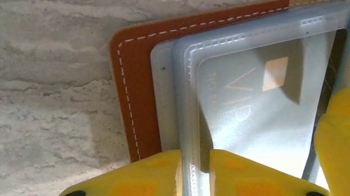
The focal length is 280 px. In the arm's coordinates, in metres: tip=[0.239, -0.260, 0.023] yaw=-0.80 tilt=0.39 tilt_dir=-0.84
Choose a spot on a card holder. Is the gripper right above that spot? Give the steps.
Card holder: at (132, 90)
Where the gripper would land: (195, 164)
Gap right in the picture ≈ -0.017 m
Gap up in the picture ≈ 0.032 m
Picture right, in the arm's axes = (cos(yaw), sin(yaw)) = (cos(-0.80), sin(-0.80)) = (0.697, -0.717)
Picture up, in the arm's axes = (-sin(yaw), cos(yaw)) = (0.717, 0.697)
Move = gap right × picture right + gap up × picture up = -0.017 × (0.697, -0.717) + 0.032 × (0.717, 0.697) = (0.011, 0.034) m
New position = tip + move = (0.239, -0.260) + (0.011, 0.034) = (0.250, -0.226) m
Length of the move = √(0.011² + 0.034²) = 0.036 m
Lined up (within 0.02 m)? 0.036 ≥ 0.02, so no
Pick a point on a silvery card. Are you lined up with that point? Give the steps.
Silvery card: at (258, 103)
Where the gripper would land: (195, 164)
Gap right in the picture ≈ 0.022 m
Gap up in the picture ≈ 0.020 m
Picture right, in the arm's axes = (cos(yaw), sin(yaw)) = (cos(-0.80), sin(-0.80)) = (0.697, -0.717)
Picture up, in the arm's axes = (-sin(yaw), cos(yaw)) = (0.717, 0.697)
Move = gap right × picture right + gap up × picture up = 0.022 × (0.697, -0.717) + 0.020 × (0.717, 0.697) = (0.030, -0.002) m
New position = tip + move = (0.239, -0.260) + (0.030, -0.002) = (0.269, -0.262) m
Length of the move = √(0.030² + (-0.002)²) = 0.030 m
Lined up (within 0.02 m)? 0.030 ≥ 0.02, so no
